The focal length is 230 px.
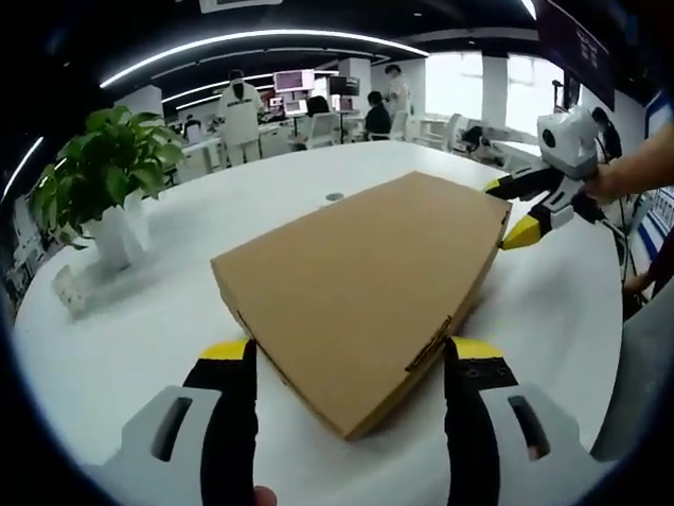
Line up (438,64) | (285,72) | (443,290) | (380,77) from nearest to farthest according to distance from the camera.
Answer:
(443,290)
(285,72)
(438,64)
(380,77)

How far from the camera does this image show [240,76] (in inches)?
70.97

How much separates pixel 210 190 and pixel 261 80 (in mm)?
6543

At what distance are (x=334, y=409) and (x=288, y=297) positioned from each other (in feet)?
0.21

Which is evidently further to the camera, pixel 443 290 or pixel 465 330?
pixel 465 330

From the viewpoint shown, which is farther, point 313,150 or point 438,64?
point 438,64

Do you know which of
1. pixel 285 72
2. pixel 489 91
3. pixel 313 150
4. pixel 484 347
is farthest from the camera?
pixel 489 91

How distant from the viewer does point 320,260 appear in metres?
0.15

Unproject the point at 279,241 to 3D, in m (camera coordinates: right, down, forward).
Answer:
(-0.043, -0.009, 0.164)

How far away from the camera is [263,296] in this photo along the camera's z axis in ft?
0.40

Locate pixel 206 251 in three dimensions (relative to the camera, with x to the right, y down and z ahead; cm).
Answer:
(-22.0, 0.0, 33.1)

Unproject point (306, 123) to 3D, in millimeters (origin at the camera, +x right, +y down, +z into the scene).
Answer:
(-363, -1487, 2271)

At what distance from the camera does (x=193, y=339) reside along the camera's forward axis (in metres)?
0.20

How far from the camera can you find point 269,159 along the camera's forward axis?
33.18 inches

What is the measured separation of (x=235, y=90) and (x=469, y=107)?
4.59 metres

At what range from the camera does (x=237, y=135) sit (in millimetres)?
2188

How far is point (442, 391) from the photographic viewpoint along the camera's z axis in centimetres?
14.6

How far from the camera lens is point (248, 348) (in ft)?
0.32

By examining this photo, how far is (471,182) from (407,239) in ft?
1.72

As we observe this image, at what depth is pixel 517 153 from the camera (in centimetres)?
141.5

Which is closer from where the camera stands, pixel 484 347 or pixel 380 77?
pixel 484 347

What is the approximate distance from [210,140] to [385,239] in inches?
136.73

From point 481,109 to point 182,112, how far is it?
7.69 metres
